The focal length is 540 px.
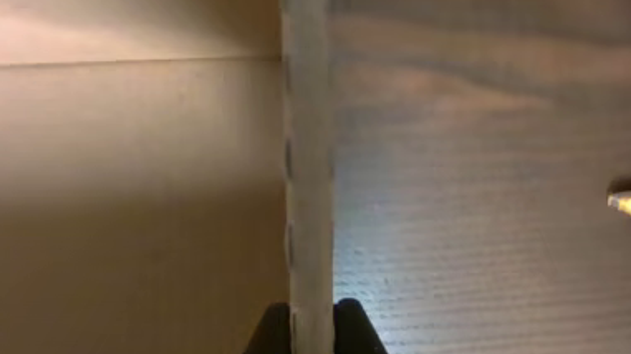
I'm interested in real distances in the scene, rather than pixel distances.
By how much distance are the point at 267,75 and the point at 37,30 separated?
72mm

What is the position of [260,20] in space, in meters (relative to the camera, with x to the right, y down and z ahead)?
(-0.017, -0.049, 0.167)

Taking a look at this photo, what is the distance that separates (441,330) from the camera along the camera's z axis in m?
0.20

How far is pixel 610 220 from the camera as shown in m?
0.20

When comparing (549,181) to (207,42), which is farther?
(549,181)

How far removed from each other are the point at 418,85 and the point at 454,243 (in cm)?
5.9

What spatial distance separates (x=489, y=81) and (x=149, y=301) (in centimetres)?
13.8

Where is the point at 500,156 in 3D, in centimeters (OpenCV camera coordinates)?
(6.5, -0.7, 18.8)

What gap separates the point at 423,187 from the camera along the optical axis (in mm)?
188

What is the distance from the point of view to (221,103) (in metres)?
0.17

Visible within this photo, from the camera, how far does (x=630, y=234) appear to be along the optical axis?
200 millimetres

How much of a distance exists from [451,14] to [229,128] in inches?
3.23

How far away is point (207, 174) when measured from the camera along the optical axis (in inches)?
7.02

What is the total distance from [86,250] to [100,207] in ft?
0.05

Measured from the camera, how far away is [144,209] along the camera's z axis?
0.590 ft

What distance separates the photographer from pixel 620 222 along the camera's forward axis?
0.20 metres

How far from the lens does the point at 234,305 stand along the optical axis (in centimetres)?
18.8

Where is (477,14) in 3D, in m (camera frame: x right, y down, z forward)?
(0.054, -0.054, 0.174)

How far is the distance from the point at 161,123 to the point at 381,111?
0.07 m
